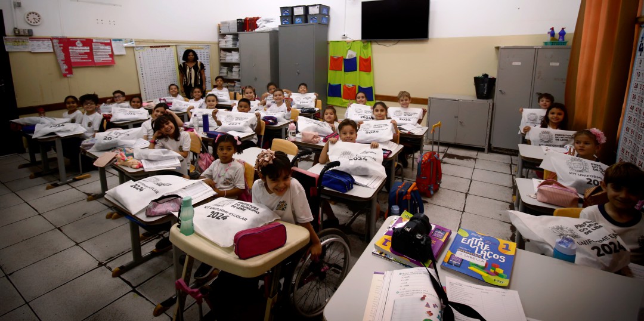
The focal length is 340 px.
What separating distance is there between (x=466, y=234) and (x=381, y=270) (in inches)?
18.4

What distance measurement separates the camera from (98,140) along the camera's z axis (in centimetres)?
329

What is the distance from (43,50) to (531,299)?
22.3 ft

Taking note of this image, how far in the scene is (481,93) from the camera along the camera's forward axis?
5.42m

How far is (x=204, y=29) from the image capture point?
7812mm

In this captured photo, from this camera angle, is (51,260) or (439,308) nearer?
(439,308)

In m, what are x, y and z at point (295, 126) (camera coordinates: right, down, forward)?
(-0.31, -0.39, 3.98)

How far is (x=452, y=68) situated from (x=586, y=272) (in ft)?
17.5

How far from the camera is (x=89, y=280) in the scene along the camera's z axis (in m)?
2.33

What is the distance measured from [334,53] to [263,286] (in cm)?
619

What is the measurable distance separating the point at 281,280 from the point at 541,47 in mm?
4930

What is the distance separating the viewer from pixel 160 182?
214 centimetres

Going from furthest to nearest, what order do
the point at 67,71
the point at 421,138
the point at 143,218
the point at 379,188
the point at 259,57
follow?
1. the point at 259,57
2. the point at 67,71
3. the point at 421,138
4. the point at 379,188
5. the point at 143,218

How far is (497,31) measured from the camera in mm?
5559

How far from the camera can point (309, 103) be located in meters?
5.40

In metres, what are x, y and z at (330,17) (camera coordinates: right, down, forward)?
(0.17, -3.03, 7.20)

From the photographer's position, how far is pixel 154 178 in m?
2.20

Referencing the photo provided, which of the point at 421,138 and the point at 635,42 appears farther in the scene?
the point at 421,138

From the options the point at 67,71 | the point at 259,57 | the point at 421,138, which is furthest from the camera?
the point at 259,57

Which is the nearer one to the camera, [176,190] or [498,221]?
[176,190]

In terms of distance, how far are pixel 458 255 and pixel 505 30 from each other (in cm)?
541

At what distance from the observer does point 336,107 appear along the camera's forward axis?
762cm

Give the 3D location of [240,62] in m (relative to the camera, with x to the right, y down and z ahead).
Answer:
(-1.93, -2.30, 8.02)
